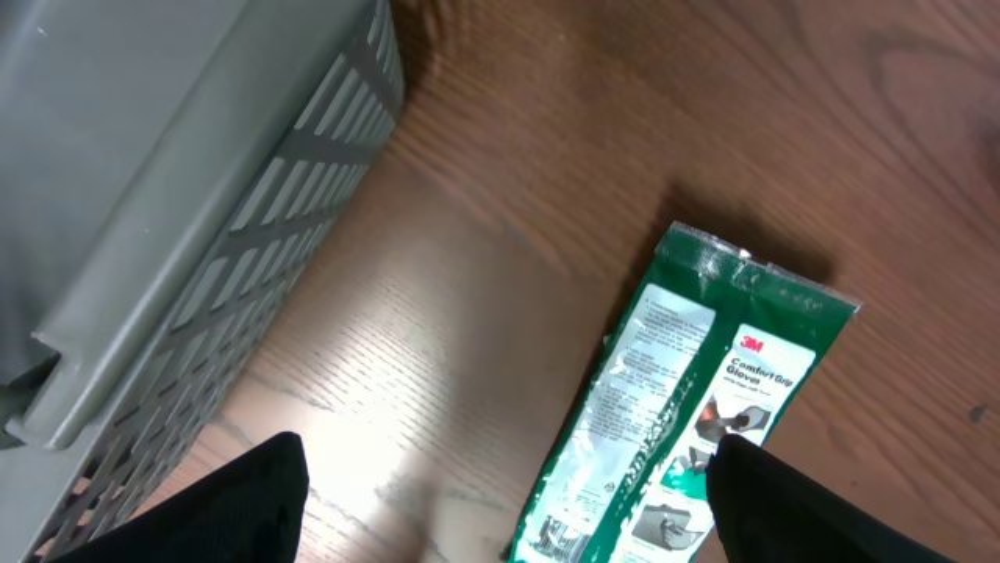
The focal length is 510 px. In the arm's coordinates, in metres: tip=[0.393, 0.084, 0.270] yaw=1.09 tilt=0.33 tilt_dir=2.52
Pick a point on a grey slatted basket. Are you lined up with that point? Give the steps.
Grey slatted basket: at (186, 204)
Spot straight below the gripper: (484, 277)
Error right in the image ≈ -0.084 m
Error up in the image ≈ 0.049 m
Image right, in the arm's axes = (cos(yaw), sin(yaw)) = (cos(1.09), sin(1.09)) = (0.462, 0.887)
Image up, in the arm's axes = (-sin(yaw), cos(yaw)) = (-0.887, 0.462)
Move = error right * image right + error up * image up = -0.084 * (0.462, 0.887) + 0.049 * (-0.887, 0.462) = (-0.082, -0.052) m
Target = tip + move = (0.393, 0.084) + (-0.082, -0.052) = (0.311, 0.032) m
Length of the move = sqrt((-0.082)^2 + (-0.052)^2) = 0.097 m
Lined up (within 0.02 m)? 0.097 >= 0.02, so no
